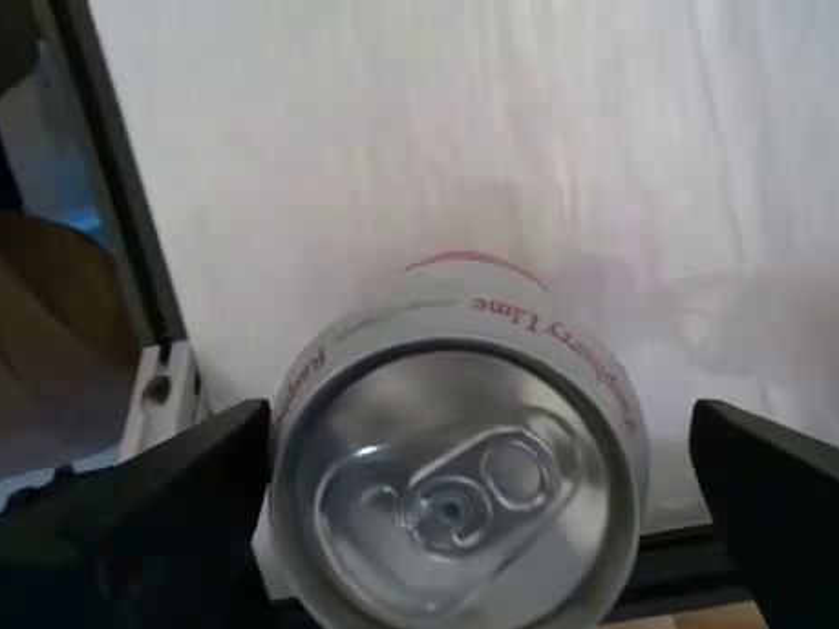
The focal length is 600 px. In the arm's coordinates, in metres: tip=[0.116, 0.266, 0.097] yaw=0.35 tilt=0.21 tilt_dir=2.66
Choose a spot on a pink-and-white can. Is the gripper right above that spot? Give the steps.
Pink-and-white can: pixel (463, 485)
Where the gripper would land: (491, 428)
Error right in the image ≈ -0.002 m
Error up in the image ≈ 0.000 m
Image right, in the arm's axes = (cos(yaw), sin(yaw)) = (cos(0.35), sin(0.35)) = (0.939, 0.343)
Image up, in the arm's axes = (-sin(yaw), cos(yaw)) = (-0.343, 0.939)
Move = error right × image right + error up × image up = -0.002 × (0.939, 0.343) + 0.000 × (-0.343, 0.939) = (-0.002, -0.001) m
Target = tip + move = (0.116, 0.266) + (-0.002, -0.001) = (0.114, 0.265) m
Distance to move = √((-0.002)² + (-0.001)²) = 0.002 m
Lined up (within 0.02 m)? 0.002 < 0.02, so yes
